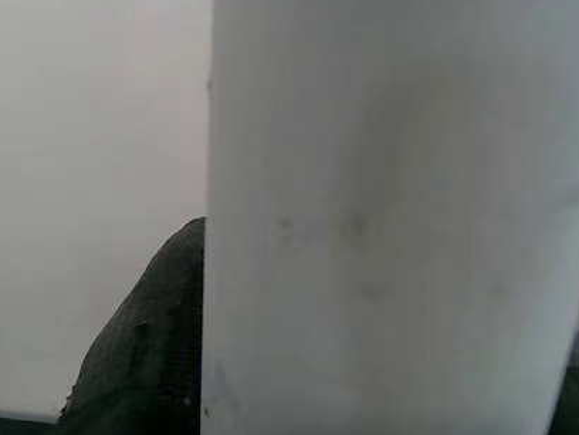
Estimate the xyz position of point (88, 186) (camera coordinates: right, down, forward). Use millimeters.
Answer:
(-117, -17, 334)

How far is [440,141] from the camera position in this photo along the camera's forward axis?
0.188ft

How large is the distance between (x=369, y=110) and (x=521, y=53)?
0.051 ft

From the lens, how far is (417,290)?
62 millimetres

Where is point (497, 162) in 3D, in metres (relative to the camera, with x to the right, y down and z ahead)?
(0.021, -0.005, 0.059)

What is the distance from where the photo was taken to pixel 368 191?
5.9cm

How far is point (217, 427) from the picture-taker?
6.4cm

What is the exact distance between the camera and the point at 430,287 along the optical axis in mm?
62

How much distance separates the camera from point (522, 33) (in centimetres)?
5.5

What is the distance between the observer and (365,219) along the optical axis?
0.196ft

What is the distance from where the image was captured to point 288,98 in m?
0.06

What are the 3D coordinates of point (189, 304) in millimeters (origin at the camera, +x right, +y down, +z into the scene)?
(-12, 11, 70)

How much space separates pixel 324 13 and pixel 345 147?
0.043ft

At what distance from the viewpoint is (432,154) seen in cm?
5.8
